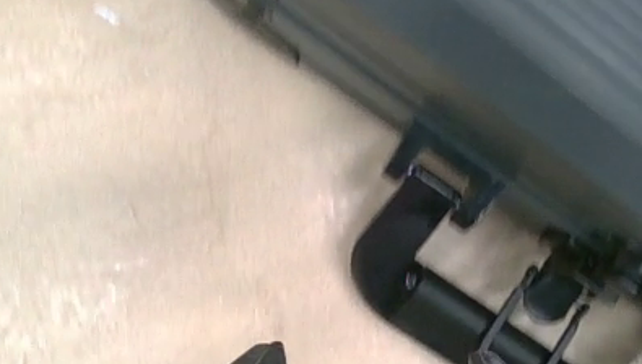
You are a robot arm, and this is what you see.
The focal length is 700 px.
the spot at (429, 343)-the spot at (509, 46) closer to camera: the spot at (509, 46)
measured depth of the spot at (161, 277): 254 millimetres
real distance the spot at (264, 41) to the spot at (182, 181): 57 millimetres
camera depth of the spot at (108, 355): 251 millimetres
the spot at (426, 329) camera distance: 244 millimetres
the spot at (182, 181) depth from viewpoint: 256 millimetres
